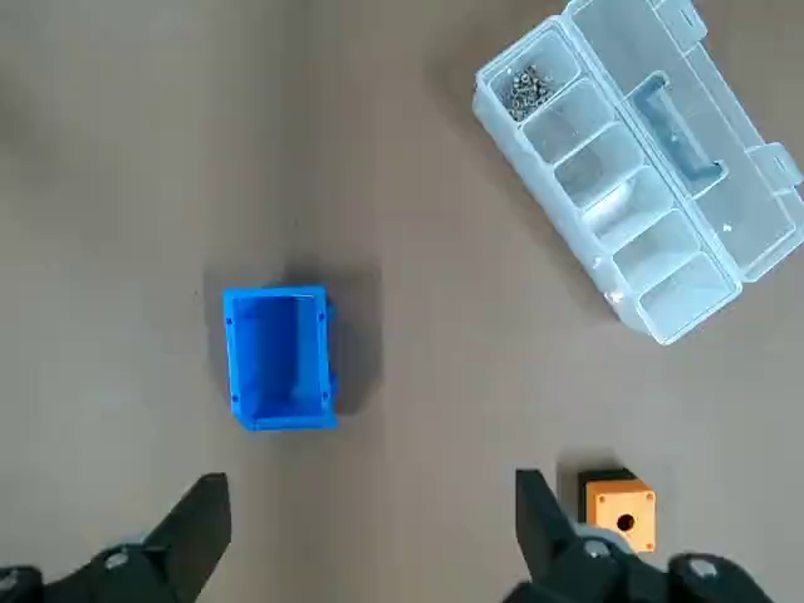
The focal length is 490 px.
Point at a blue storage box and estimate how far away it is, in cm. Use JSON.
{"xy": [278, 325], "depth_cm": 61.6}
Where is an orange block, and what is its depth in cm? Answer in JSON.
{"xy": [621, 505], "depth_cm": 57.8}
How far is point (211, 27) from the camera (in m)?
0.581
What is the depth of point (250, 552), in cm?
64.6
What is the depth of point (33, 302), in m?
0.613
